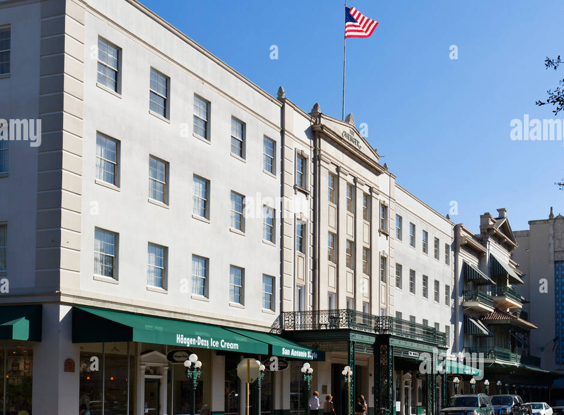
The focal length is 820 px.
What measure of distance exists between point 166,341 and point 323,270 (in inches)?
592

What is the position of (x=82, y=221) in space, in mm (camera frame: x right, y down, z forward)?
(-5877, 407, 24106)

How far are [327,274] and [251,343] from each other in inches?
413

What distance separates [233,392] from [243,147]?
32.1 feet

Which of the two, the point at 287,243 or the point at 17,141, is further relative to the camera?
the point at 287,243

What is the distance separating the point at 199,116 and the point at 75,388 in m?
11.7

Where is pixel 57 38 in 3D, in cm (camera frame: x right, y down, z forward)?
(-658, -497, 2415)

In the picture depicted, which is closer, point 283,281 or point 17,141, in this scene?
point 17,141

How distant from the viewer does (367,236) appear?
44.6 m

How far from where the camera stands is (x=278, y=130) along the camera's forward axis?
35954mm

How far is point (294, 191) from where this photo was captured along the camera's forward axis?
36.9 meters

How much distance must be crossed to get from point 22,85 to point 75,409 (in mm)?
9681

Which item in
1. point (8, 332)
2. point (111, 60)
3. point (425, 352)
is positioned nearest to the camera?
point (8, 332)

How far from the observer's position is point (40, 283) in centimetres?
2310

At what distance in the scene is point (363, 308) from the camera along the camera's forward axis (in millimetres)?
43501

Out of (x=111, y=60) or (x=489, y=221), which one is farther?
(x=489, y=221)

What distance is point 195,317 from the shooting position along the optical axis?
2882cm

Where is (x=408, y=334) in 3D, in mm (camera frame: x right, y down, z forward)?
(6422, 6467, 41542)

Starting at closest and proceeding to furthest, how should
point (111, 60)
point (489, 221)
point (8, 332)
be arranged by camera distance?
1. point (8, 332)
2. point (111, 60)
3. point (489, 221)

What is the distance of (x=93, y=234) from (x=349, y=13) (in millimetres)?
20174

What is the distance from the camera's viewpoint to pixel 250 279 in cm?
3306

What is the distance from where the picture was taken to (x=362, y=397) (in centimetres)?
3650

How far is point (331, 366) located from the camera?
39.8 m
